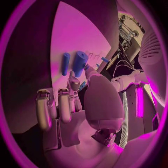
Am I right that the spot at x=82, y=76 is closer to the camera than the spot at x=55, y=59, or not? No.
I'd like to know which is nearer the camera: the thinner blue pin @ x=65, y=63 or the spot at x=49, y=55. Reply in plain English. The spot at x=49, y=55 is closest.
Estimate the camera's range to the spot at x=120, y=50. Round it. Reply in plain English. About 0.55 m from the camera.
The spot at x=82, y=76 to the thinner blue pin @ x=65, y=63, how far? Round it. Reply in plain English. I get 0.19 m.
Work out how far the spot at x=65, y=44 is from the camera's viewpoint. Round it. Reply in plain English. It's 0.08 m away.
